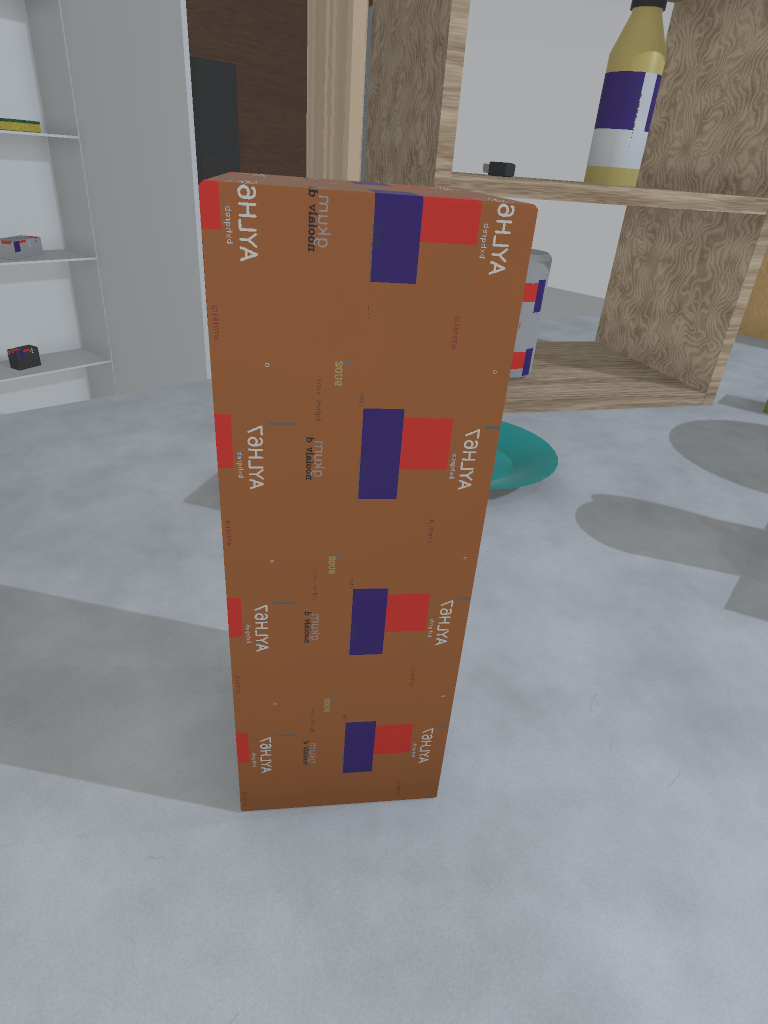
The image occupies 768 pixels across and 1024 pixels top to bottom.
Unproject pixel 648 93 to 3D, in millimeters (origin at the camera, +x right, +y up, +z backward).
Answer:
(240, 379, -564)

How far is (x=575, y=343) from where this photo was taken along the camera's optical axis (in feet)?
2.66

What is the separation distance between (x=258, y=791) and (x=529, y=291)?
0.53m

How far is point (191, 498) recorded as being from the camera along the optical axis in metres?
0.41

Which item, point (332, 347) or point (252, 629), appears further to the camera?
point (252, 629)

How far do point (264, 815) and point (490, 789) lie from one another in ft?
0.27

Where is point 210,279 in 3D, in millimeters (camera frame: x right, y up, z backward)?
(-37, 49, -131)

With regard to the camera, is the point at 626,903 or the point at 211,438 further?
the point at 211,438

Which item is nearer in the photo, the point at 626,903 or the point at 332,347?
the point at 332,347

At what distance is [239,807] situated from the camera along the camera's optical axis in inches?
8.68

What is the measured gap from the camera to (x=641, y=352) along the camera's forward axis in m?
0.74

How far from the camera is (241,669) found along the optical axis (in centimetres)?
18.6

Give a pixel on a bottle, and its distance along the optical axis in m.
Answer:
(628, 97), 0.565 m

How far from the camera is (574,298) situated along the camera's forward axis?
16.461 feet

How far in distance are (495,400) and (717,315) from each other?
0.60 meters

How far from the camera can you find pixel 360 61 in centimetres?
196.3

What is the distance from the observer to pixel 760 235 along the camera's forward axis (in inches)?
22.87

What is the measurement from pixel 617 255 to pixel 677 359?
0.17m
